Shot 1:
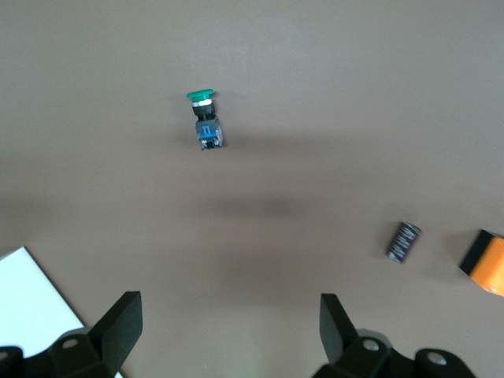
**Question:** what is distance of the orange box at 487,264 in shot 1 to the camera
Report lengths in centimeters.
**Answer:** ~46.6 centimetres.

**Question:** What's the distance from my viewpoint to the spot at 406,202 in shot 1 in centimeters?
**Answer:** ~48.2 centimetres.

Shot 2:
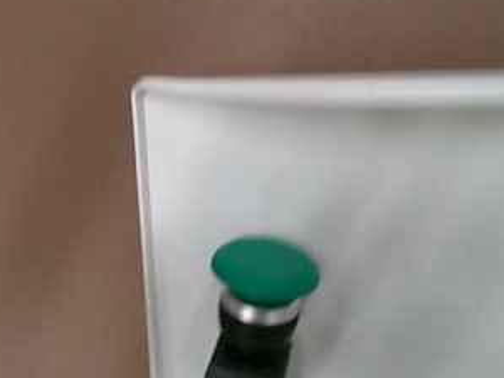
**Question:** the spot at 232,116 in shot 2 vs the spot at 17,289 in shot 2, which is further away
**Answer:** The spot at 17,289 in shot 2.

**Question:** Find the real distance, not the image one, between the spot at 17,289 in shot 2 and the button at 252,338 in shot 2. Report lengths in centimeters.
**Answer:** ~16.3 centimetres.

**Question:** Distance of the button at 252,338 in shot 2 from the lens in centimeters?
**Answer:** ~28.0 centimetres.

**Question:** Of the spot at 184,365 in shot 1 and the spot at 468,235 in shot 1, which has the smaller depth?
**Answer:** The spot at 468,235 in shot 1.

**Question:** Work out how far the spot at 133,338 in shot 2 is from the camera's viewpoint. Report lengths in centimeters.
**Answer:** ~36.8 centimetres.

